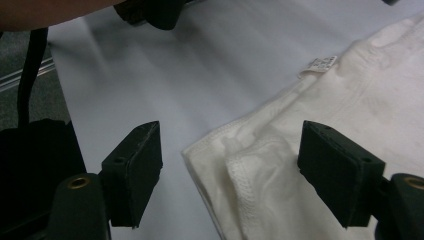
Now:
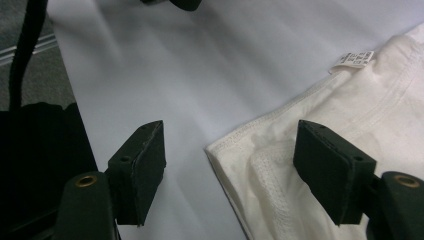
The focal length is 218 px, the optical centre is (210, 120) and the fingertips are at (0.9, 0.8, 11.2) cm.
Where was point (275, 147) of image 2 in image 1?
[243, 147]
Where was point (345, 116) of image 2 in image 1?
[308, 117]
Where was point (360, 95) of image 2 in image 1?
[323, 97]
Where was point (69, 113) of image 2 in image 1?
[68, 127]
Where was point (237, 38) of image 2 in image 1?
[216, 49]
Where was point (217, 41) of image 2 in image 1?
[198, 54]
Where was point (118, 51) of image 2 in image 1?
[107, 67]
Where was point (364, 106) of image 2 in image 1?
[326, 107]
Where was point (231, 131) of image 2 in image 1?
[204, 135]
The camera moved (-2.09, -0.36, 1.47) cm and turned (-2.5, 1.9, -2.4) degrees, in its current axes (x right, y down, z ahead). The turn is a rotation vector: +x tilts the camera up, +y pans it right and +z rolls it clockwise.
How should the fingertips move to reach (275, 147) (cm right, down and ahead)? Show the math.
In image 1: (243, 147)
Lens distortion: small
Corrected for the turn = (243, 147) rotated by (2.5, -1.9, 2.4) degrees = (235, 138)
Parallax in x = 235 - 275 = -40 px
Pixels from centre = 235 - 210 = 25 px
Depth = (focal length * move right - pixels from centre * move ahead) / parallax = (218 * (-2.09) - 25 * 1.47) / (-40) = (-455.62 - 36.75) / (-40) = -492.37 / (-40) = 12.3 cm
Right of the camera = (x - centre x) * depth / focal length = (275 - 210) * 12.3 / 218 = 3.7 cm
Down from the camera = (y - centre y) * depth / focal length = (147 - 120) * 12.3 / 218 = 1.5 cm
From the fingertips = (right, down, depth) - fingertips = (3.7, 1.5, 12.3) - (0.9, 0.8, 11.2) = (2.8, 0.7, 1.1) cm
Between the fingers? maybe
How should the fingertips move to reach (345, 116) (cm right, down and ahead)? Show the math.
In image 1: (308, 117)
Lens distortion: small
Corrected for the turn = (308, 117) rotated by (2.5, -1.9, 2.4) degrees = (300, 111)
Parallax in x = 300 - 345 = -45 px
Pixels from centre = 300 - 210 = 90 px
Depth = (focal length * move right - pixels from centre * move ahead) / parallax = (218 * (-2.09) - 90 * 1.47) / (-45) = (-455.62 - 132.3) / (-45) = -587.92 / (-45) = 13.1 cm
Right of the camera = (x - centre x) * depth / focal length = (345 - 210) * 13.1 / 218 = 8.1 cm
Down from the camera = (y - centre y) * depth / focal length = (116 - 120) * 13.1 / 218 = -0.2 cm
From the fingertips = (right, down, depth) - fingertips = (8.1, -0.2, 13.1) - (0.9, 0.8, 11.2) = (7.2, -1.0, 1.9) cm
Between the fingers? no
